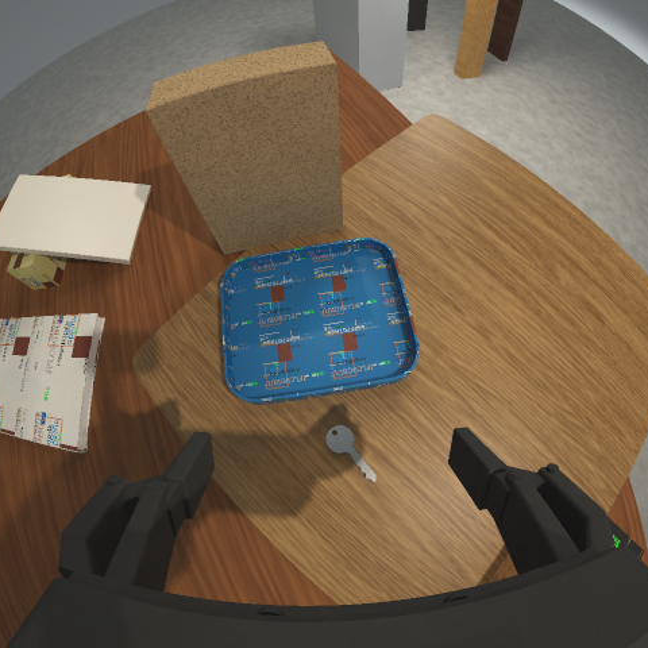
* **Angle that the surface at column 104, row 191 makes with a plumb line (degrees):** 64
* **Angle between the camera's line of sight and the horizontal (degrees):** 69
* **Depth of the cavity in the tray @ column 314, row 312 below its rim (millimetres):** 14
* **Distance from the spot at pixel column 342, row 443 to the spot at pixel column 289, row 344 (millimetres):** 85
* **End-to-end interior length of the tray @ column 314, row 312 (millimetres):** 140
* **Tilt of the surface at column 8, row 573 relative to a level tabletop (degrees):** 0
